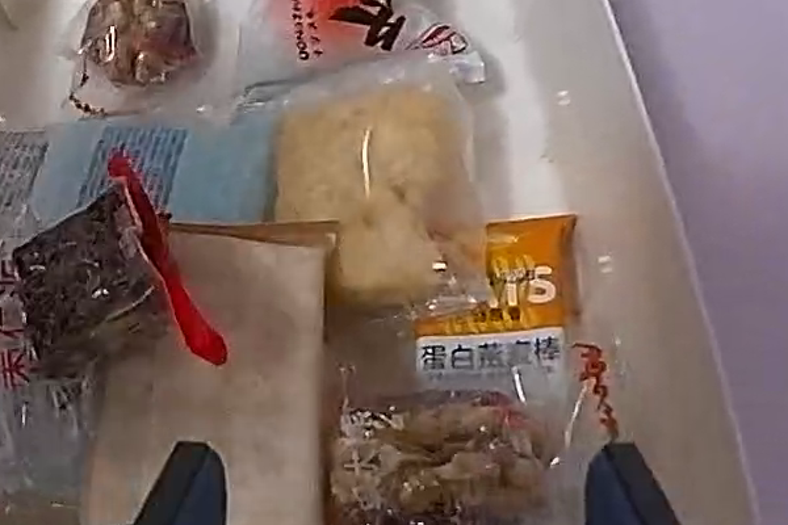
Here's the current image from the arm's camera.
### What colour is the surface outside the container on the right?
It is light purple.

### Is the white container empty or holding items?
The white container is holding several packaged items.

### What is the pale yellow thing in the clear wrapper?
A pale yellow packaged snack

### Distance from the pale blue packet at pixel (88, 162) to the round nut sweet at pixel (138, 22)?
roughly 3 in

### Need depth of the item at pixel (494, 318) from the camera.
roughly 9 in

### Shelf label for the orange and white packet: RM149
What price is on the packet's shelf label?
The shelf label gives a price of RM149.

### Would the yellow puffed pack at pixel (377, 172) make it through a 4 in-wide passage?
yes

